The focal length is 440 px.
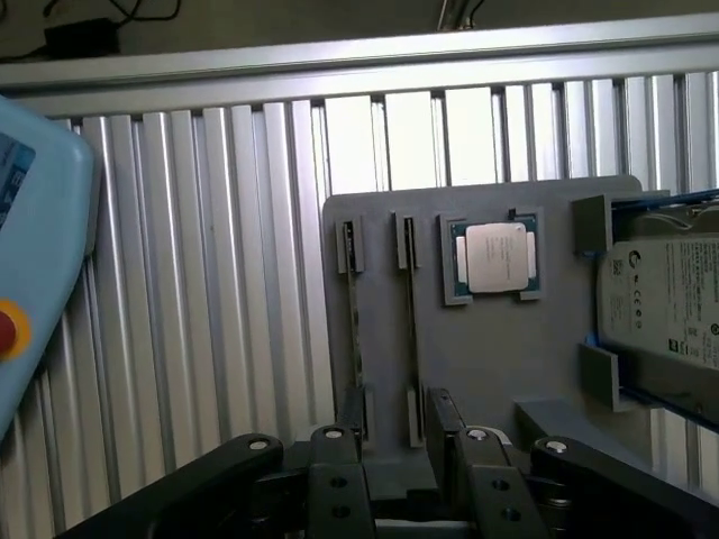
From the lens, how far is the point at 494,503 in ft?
0.253

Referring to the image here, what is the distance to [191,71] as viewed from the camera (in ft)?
0.938

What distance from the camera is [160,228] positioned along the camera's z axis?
0.964 feet

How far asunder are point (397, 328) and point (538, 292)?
9.2cm

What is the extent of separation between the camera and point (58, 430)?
299mm

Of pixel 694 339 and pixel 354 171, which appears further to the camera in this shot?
pixel 354 171

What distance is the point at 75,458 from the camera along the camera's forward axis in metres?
0.299

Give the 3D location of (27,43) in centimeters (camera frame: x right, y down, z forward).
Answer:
(-84.4, -59.0, 111.6)

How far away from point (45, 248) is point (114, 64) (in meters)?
0.128

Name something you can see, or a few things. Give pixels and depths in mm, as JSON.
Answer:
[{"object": "CPU chip", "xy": [494, 256], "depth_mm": 273}, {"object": "grey fixture plate", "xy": [483, 359], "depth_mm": 289}, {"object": "silver hard drive", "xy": [665, 304], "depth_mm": 219}, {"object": "slatted table", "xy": [215, 282], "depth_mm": 297}, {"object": "blue teach pendant", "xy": [34, 248], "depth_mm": 258}]

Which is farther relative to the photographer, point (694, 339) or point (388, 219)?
point (388, 219)

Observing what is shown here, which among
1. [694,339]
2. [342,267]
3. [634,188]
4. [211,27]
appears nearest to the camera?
[694,339]

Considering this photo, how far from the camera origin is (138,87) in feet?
0.954

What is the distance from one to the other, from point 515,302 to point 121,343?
0.864ft

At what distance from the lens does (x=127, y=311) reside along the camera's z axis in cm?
29.6

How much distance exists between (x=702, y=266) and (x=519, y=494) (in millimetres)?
175

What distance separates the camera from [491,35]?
0.287m

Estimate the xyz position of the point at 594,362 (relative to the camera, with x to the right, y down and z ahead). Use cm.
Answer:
(14.5, 5.4, 26.9)
